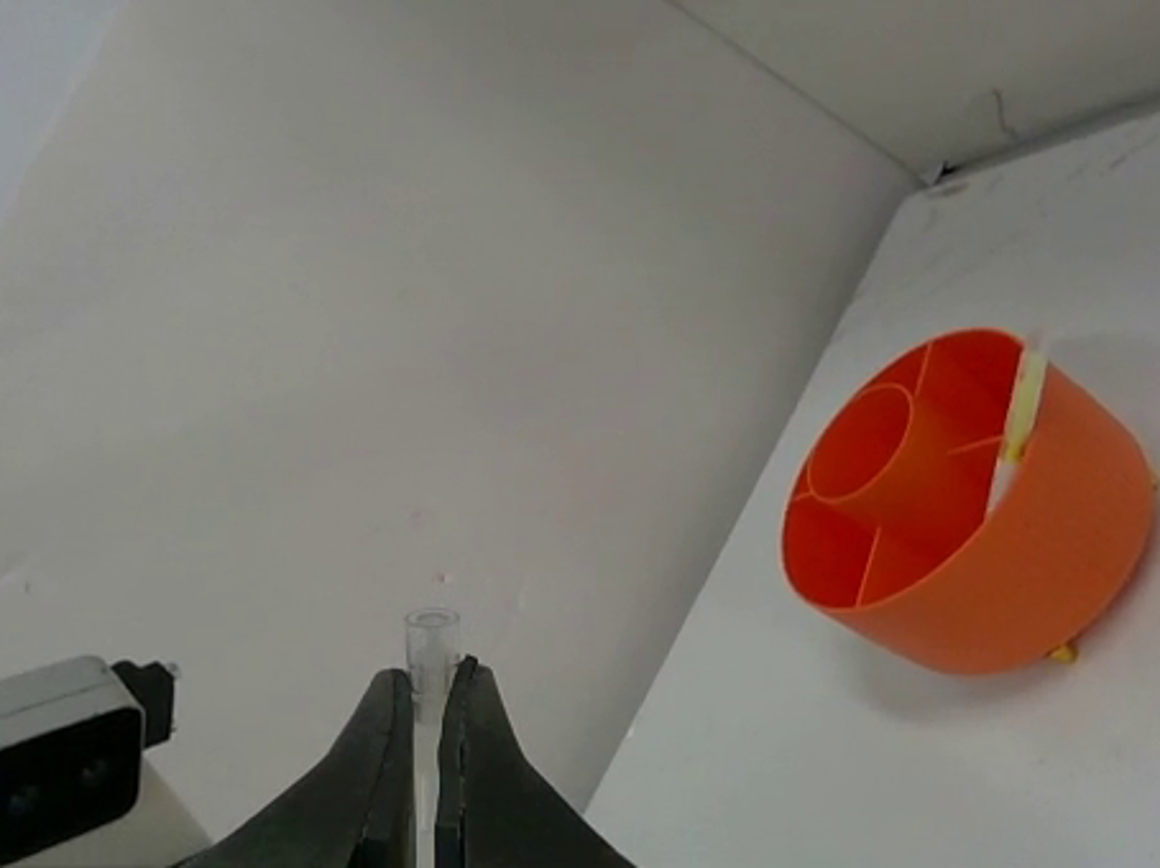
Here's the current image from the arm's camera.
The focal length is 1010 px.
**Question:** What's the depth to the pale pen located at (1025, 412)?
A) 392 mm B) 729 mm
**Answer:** A) 392 mm

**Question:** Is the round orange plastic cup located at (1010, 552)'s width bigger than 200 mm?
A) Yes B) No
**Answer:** B) No

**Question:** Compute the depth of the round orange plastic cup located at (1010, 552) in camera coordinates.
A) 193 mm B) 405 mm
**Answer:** B) 405 mm

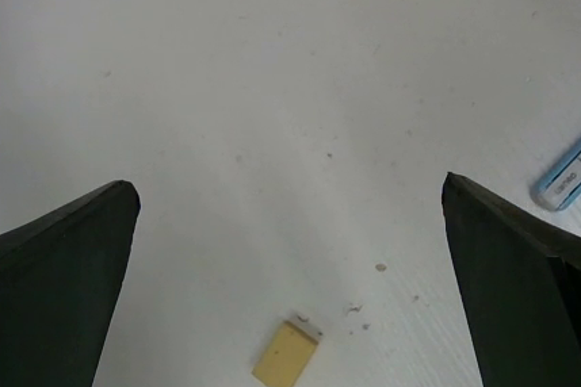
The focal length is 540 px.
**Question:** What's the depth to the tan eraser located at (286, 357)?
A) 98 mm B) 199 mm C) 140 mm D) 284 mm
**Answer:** D) 284 mm

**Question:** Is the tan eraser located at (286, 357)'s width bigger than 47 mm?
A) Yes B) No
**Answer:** B) No

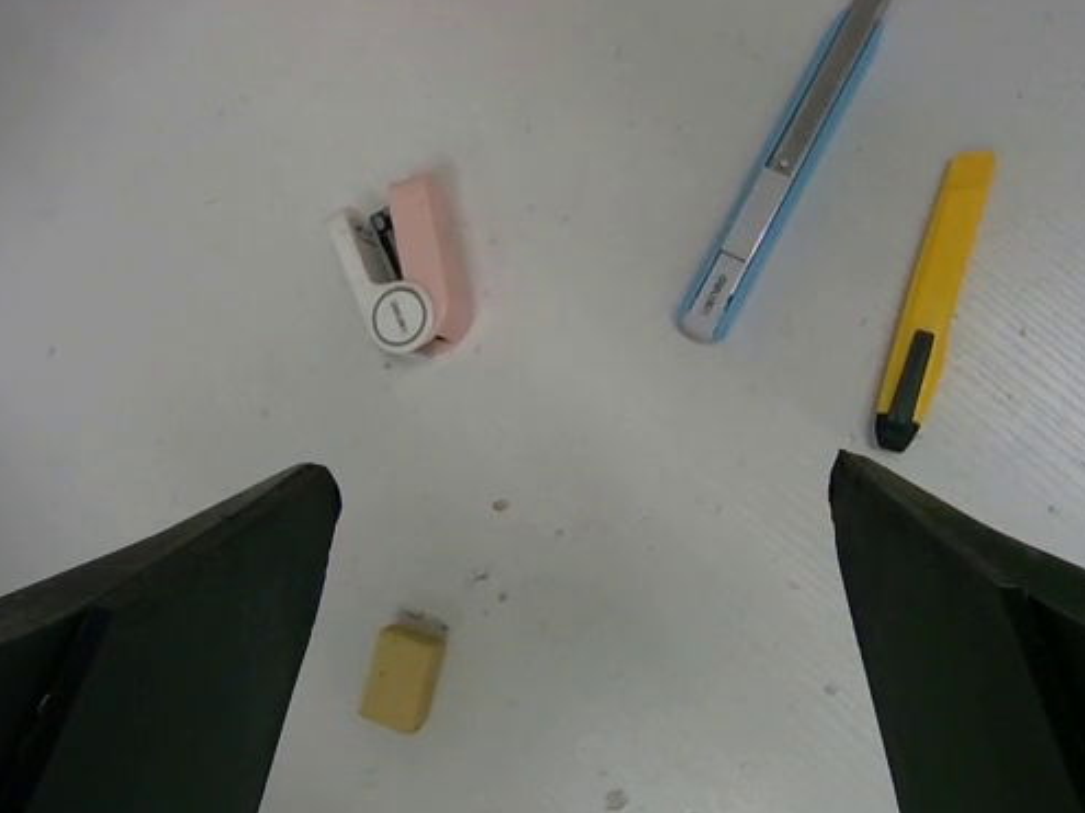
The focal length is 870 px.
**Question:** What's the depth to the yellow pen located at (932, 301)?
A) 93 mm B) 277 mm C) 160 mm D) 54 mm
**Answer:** B) 277 mm

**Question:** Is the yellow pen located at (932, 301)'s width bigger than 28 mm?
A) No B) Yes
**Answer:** A) No

